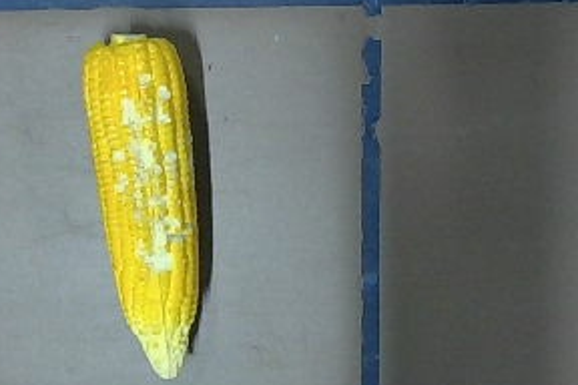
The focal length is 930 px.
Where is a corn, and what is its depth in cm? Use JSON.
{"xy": [135, 87], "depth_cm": 45.0}
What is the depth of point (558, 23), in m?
0.484
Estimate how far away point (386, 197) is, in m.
0.504
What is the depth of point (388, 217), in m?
0.506
